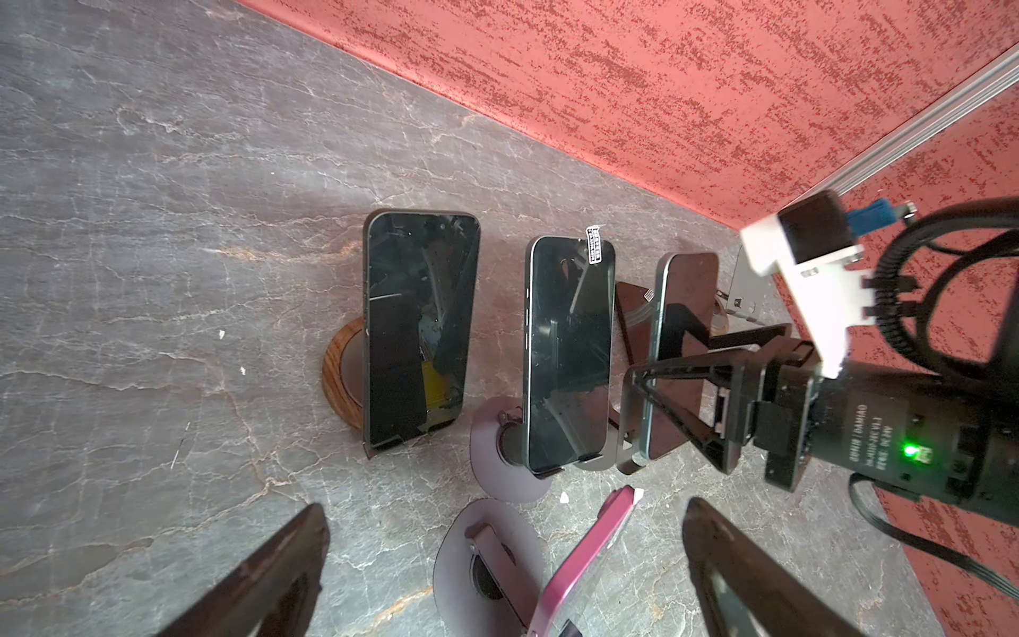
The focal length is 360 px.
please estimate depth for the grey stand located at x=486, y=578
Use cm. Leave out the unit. 25.7
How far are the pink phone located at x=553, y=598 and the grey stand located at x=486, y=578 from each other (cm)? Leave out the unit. 14.4
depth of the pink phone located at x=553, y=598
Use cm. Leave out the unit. 13.7
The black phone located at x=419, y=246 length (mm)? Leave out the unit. 144
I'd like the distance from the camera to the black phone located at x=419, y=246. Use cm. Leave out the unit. 20.3
